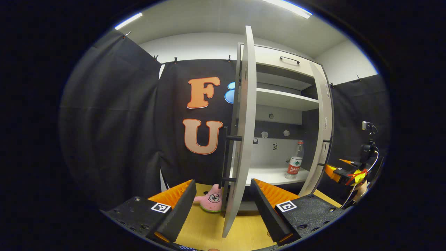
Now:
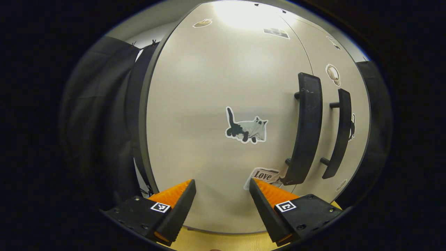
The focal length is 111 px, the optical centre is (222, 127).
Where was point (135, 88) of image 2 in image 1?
[163, 105]
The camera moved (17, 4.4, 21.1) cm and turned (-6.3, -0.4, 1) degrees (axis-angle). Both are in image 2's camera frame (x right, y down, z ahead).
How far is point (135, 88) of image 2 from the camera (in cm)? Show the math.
In image 1: (163, 105)
Lens distortion: too large to triangulate
Depth by eye ≈ 62.0 cm
